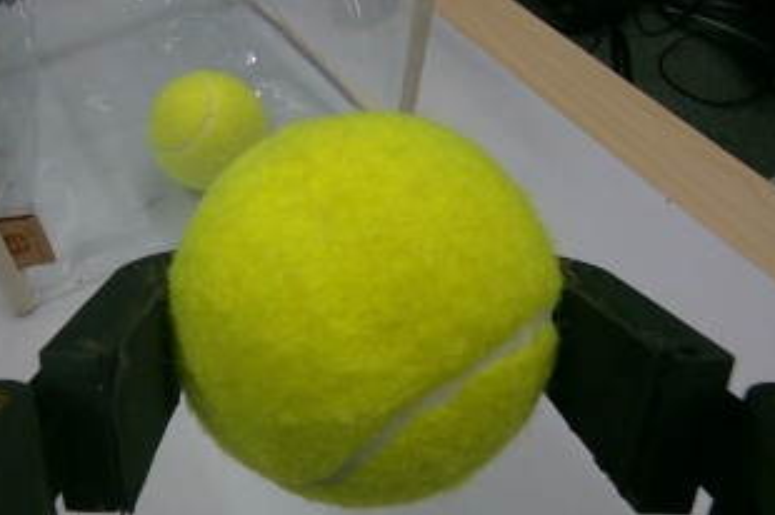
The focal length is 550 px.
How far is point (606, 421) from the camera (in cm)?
7.9
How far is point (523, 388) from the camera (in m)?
0.078
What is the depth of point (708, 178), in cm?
37.2
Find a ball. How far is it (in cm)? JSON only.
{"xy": [363, 306], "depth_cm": 7.1}
